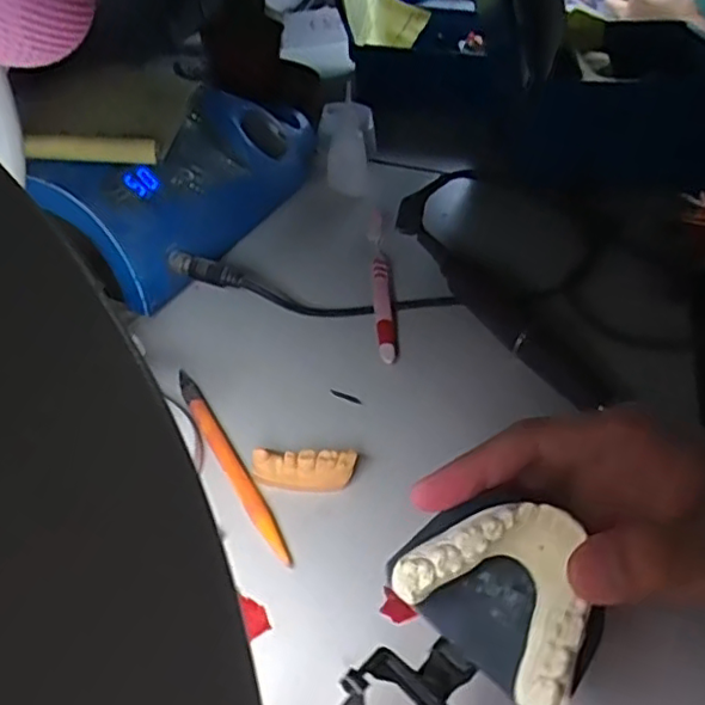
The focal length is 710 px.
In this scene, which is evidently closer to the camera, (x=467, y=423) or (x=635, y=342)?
(x=467, y=423)

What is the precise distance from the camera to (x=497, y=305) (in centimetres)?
45.2

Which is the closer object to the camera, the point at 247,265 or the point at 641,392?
the point at 641,392

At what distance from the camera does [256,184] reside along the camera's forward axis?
0.537 meters

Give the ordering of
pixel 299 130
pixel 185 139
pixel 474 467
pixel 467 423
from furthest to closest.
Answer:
pixel 299 130 > pixel 185 139 > pixel 467 423 > pixel 474 467

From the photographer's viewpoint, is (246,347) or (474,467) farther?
(246,347)

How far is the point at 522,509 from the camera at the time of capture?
240mm

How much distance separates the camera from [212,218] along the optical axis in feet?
1.592

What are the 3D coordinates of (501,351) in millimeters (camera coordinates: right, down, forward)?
(90, 0, 434)

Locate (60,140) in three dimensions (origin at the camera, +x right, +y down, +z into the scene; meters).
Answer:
(-0.173, -0.125, 0.422)

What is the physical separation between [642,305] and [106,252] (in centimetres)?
34.9

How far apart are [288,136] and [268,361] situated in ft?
0.778

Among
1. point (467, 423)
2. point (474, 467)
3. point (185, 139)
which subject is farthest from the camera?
point (185, 139)

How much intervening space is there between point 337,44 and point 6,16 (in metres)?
0.698

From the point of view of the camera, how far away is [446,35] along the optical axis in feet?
2.529

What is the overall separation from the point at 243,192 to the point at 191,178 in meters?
0.049

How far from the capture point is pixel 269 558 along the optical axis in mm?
320

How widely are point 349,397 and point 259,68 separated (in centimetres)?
44.3

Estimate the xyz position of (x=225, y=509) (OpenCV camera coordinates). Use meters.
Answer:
(-0.061, 0.075, 0.341)

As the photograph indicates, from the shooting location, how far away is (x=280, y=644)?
0.962 ft

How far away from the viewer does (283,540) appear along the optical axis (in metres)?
0.327

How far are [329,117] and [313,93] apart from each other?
0.495 feet

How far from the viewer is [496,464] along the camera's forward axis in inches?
10.05
